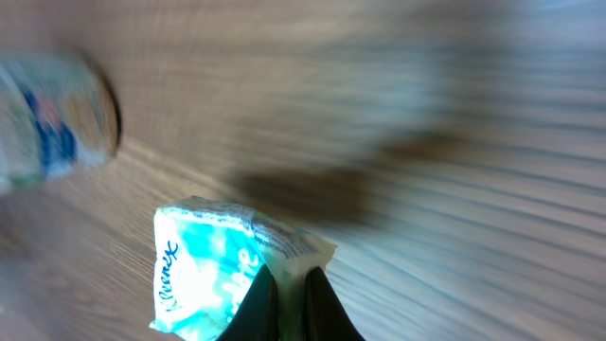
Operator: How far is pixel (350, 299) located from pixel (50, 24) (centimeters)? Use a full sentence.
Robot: Between pixel (350, 299) and pixel (50, 24), the distance is 23 cm.
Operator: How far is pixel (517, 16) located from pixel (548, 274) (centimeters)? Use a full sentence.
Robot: Between pixel (517, 16) and pixel (548, 274), the distance is 9 cm.
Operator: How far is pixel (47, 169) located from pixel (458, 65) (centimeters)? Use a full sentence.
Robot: Between pixel (47, 169) and pixel (458, 65), the distance is 19 cm.
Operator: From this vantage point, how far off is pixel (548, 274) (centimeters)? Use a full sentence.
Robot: Pixel (548, 274) sits 11 cm from the camera.
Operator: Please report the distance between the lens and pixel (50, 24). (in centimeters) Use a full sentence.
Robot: The distance from the camera to pixel (50, 24) is 18 cm.
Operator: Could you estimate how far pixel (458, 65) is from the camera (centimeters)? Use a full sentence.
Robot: The range from the camera to pixel (458, 65) is 10 cm.
